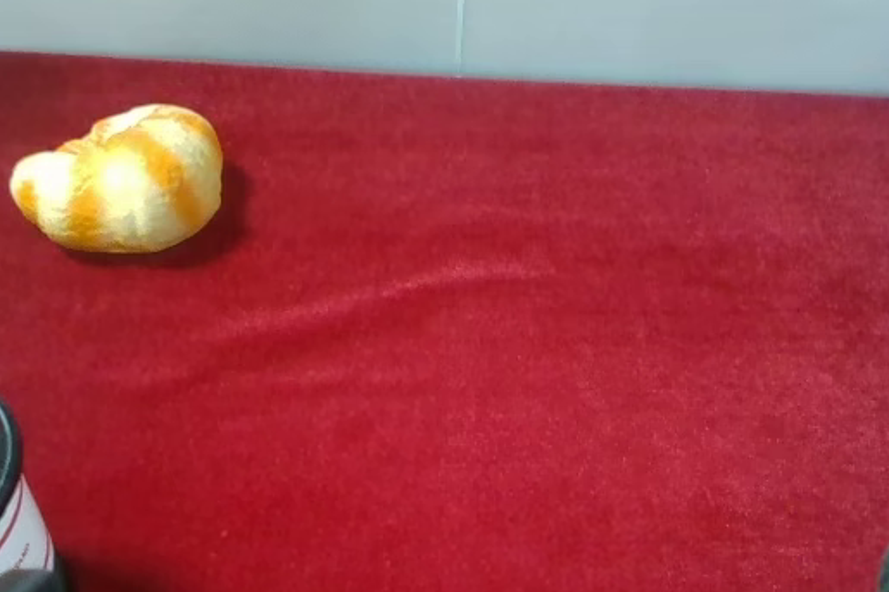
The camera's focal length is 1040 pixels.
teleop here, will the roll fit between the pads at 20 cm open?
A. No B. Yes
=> B. Yes
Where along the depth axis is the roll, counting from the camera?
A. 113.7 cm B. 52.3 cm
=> B. 52.3 cm
